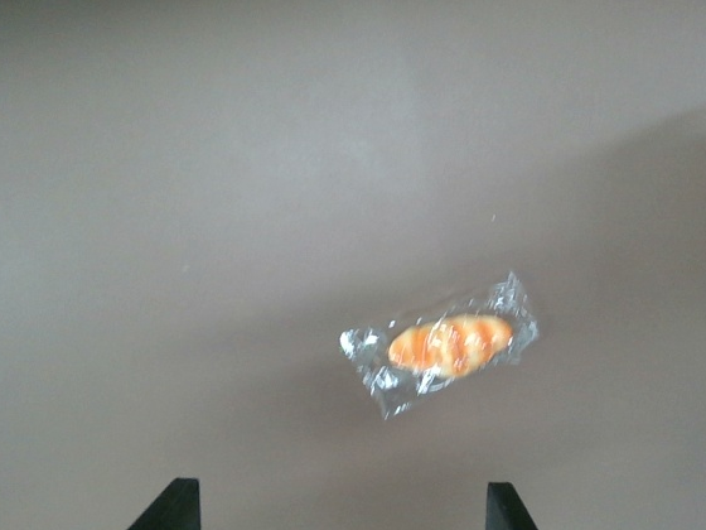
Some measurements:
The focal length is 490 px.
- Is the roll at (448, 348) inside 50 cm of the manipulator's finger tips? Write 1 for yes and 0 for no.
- 1
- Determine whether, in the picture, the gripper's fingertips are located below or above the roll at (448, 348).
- below
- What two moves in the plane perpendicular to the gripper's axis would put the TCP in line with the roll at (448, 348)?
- right 9.3 cm, down 5.3 cm
